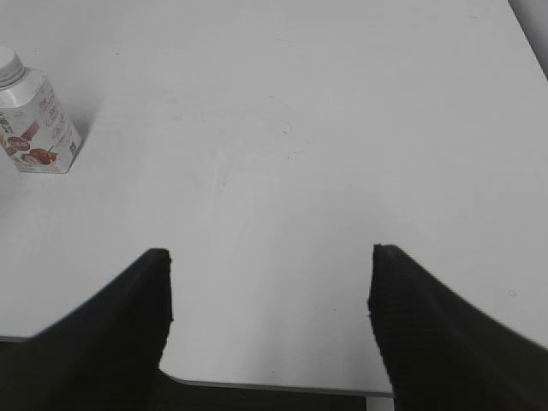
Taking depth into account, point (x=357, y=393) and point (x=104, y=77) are 0.46 m apart.
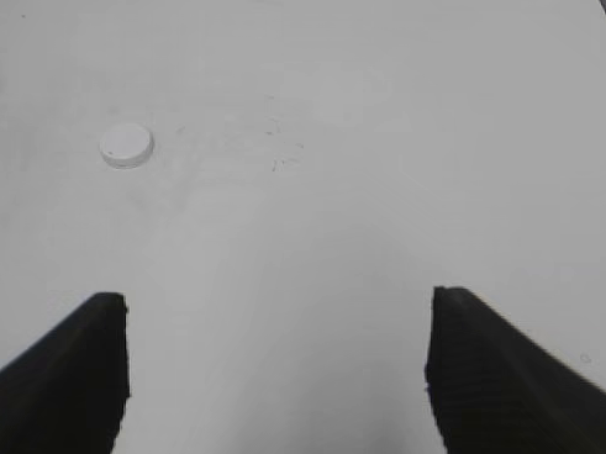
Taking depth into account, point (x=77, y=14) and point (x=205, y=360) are 0.36 m apart.
